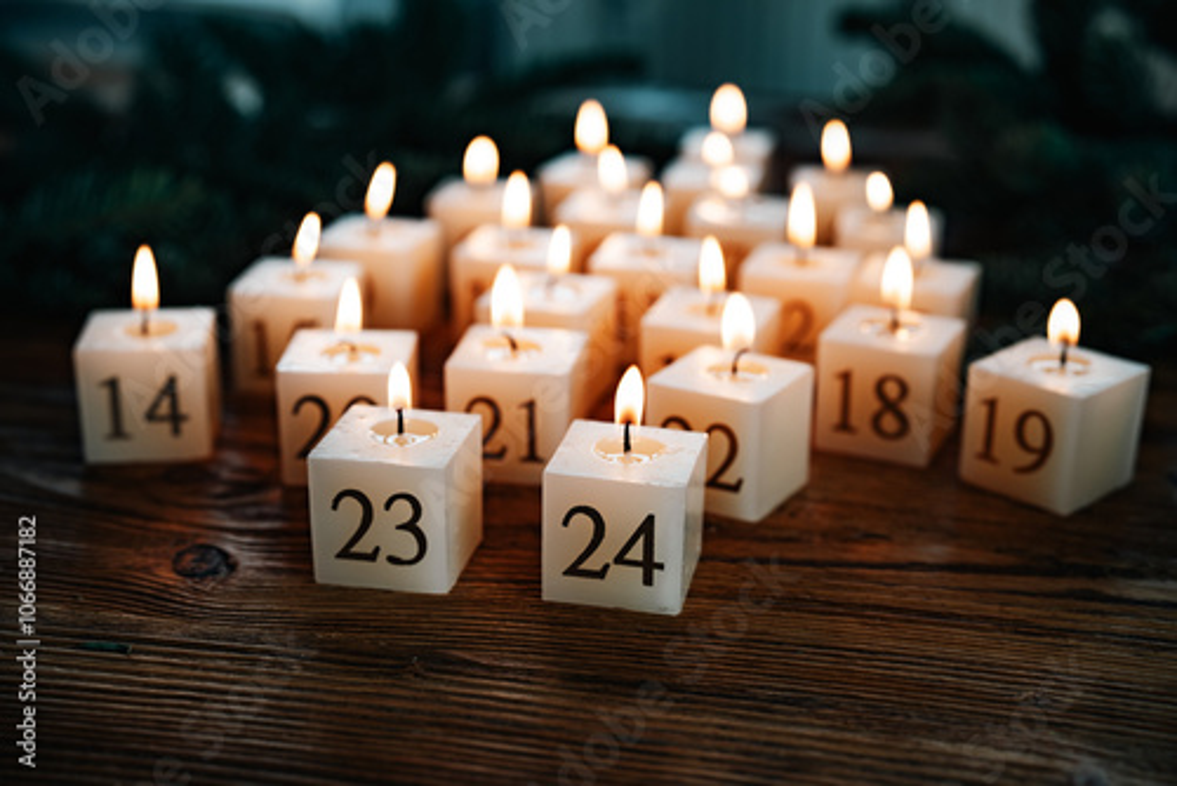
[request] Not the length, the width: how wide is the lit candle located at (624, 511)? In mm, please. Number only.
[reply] 47
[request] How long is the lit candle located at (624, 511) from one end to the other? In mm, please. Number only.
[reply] 70
